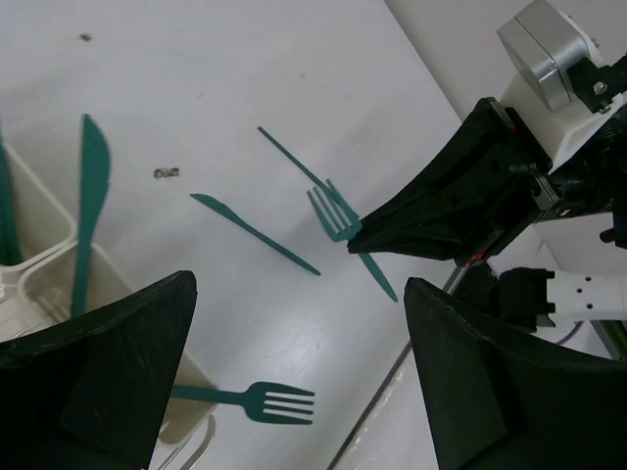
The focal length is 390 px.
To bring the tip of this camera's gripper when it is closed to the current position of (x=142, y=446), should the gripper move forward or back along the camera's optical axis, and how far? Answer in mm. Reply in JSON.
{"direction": "back", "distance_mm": 43}

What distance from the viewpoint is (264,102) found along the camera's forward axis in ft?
1.712

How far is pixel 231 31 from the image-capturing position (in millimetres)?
519

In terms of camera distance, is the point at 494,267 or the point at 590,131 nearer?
the point at 590,131

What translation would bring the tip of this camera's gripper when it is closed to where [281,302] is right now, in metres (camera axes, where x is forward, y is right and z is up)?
(0.322, -0.033, -0.061)

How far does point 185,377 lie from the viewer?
24.4 centimetres

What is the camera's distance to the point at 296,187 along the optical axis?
1.704 feet

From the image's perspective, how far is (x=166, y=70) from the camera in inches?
17.95

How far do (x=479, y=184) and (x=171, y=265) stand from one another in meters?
0.317

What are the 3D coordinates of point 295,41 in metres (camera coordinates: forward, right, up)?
(0.575, -0.027, 0.296)

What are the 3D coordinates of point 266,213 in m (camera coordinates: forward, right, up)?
(0.487, -0.059, 0.031)

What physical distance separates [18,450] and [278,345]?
15.85 inches

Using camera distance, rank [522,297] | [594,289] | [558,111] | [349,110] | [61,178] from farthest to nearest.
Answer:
1. [349,110]
2. [522,297]
3. [594,289]
4. [61,178]
5. [558,111]

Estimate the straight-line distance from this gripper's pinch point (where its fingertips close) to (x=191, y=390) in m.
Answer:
0.138

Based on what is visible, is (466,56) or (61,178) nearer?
(61,178)

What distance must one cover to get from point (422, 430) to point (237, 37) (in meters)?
0.603

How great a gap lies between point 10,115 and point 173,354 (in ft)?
1.217

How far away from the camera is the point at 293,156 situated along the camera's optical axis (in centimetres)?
52.8

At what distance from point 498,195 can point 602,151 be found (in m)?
0.081

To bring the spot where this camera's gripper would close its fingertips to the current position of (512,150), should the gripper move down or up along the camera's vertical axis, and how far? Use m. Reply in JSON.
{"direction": "up", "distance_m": 0.066}

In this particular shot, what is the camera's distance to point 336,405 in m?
0.481

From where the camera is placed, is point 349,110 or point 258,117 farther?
point 349,110

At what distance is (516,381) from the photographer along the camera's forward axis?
0.220ft

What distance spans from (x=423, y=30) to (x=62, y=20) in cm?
58.8

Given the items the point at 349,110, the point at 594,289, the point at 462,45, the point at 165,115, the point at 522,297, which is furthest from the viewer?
the point at 462,45

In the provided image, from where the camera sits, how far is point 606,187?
25.4cm

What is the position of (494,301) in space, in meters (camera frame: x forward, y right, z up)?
(0.576, 0.272, -0.094)
